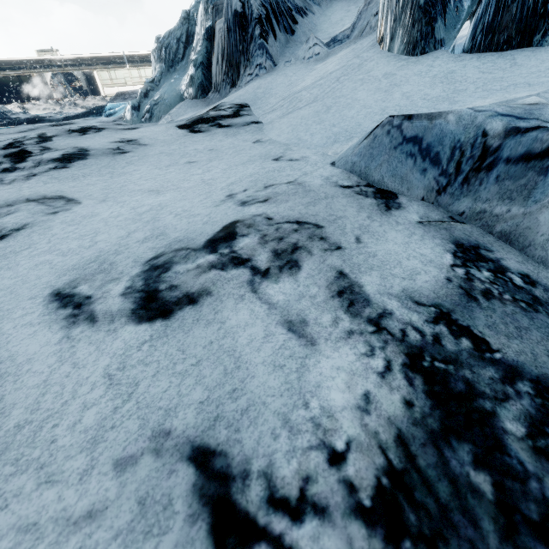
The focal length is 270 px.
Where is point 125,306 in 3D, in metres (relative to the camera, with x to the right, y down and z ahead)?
(-0.70, 0.15, 1.29)

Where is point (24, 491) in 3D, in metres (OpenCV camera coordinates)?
(-0.70, 0.61, 0.77)

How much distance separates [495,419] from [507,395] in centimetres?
12

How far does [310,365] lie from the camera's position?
3.21 ft

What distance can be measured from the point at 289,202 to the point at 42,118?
947 inches

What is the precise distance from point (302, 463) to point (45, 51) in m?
54.7

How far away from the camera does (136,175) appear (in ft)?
11.3

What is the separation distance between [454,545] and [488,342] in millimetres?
730

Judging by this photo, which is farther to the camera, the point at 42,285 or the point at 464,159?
the point at 464,159

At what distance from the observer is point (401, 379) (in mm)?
947

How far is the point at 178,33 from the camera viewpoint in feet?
38.3

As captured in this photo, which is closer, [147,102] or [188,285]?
[188,285]

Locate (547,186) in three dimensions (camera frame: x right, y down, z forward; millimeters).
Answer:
(1681, -541, 1688)

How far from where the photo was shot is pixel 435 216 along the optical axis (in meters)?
2.00

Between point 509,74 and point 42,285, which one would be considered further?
point 509,74

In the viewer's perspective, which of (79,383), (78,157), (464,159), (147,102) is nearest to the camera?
(79,383)

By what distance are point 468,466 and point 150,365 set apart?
106cm

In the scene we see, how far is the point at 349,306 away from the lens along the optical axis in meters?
1.21

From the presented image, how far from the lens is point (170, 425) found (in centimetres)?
86

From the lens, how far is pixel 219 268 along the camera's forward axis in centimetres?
143

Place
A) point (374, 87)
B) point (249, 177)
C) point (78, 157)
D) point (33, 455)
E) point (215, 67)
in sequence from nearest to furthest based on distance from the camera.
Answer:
point (33, 455) → point (249, 177) → point (78, 157) → point (374, 87) → point (215, 67)

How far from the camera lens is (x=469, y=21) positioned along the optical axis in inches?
148

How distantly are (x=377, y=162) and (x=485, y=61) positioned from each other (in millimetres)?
2828
